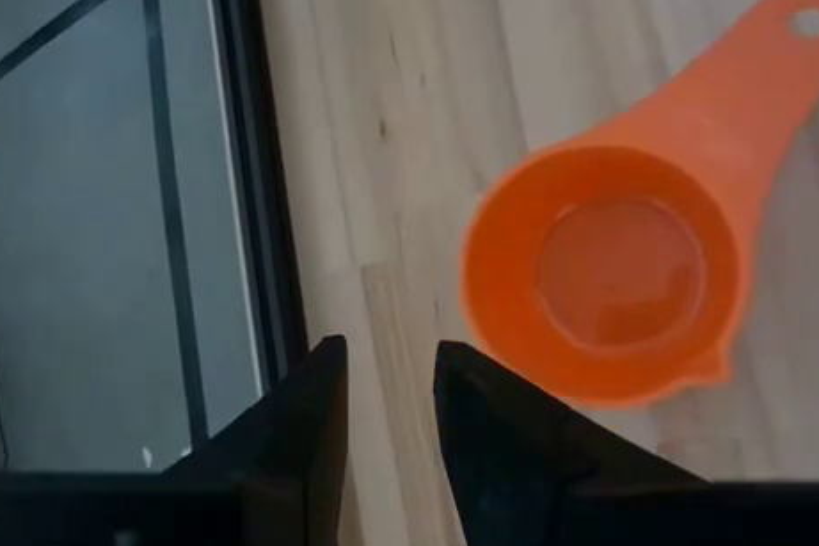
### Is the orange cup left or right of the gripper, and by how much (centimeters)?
Right 9.2cm.

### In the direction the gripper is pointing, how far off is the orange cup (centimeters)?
Roughly 11.6cm.

